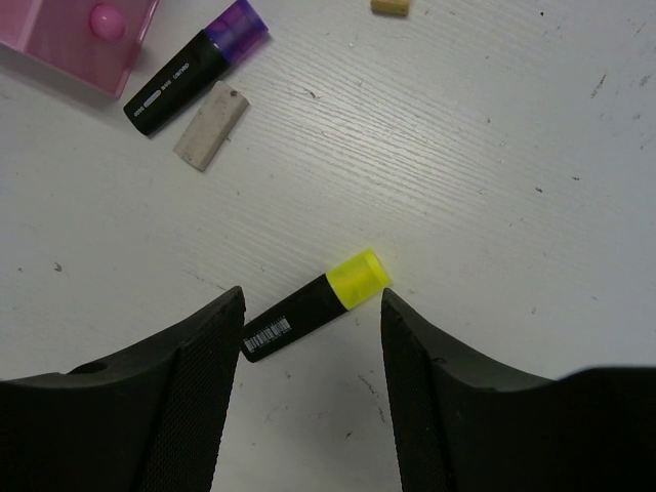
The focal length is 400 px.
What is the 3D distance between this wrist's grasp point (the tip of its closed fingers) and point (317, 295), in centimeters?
9.7

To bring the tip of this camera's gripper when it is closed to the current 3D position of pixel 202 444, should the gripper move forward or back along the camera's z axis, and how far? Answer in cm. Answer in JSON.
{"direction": "back", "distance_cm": 4.7}

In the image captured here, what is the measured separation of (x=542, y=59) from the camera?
23.6 centimetres

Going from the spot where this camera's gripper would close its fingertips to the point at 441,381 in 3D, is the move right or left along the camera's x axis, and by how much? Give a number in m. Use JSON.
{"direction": "right", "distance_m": 0.026}

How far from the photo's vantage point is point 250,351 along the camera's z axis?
0.256m

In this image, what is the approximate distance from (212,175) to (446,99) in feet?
0.508

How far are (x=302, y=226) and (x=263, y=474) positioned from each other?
17.1 centimetres

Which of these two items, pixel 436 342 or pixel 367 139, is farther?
pixel 367 139

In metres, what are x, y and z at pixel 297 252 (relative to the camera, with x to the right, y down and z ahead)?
(-0.020, 0.000, 0.260)

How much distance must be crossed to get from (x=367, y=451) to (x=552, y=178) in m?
0.208

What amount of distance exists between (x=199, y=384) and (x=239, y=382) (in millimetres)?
181

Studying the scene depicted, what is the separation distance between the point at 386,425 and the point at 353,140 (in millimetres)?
184

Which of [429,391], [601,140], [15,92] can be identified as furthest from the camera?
[15,92]

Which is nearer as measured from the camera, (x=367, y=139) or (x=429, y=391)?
(x=429, y=391)

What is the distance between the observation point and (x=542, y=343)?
24.6 centimetres

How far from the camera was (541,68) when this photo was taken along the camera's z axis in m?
0.236

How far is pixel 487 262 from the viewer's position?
9.72 inches

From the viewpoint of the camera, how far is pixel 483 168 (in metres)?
0.243

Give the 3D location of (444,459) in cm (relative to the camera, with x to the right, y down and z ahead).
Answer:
(2.0, 3.6, 7.0)

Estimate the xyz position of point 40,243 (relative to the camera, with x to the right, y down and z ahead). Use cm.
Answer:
(-20.3, -0.6, 28.0)

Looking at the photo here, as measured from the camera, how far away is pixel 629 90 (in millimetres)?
231

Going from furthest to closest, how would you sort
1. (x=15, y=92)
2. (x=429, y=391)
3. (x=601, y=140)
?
(x=15, y=92)
(x=601, y=140)
(x=429, y=391)

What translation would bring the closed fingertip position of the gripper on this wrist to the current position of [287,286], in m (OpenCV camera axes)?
(-0.020, 0.006, 0.112)

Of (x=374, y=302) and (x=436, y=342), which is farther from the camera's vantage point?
(x=374, y=302)

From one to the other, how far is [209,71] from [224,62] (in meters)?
0.011

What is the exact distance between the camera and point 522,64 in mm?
237

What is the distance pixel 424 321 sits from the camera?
4.42 inches
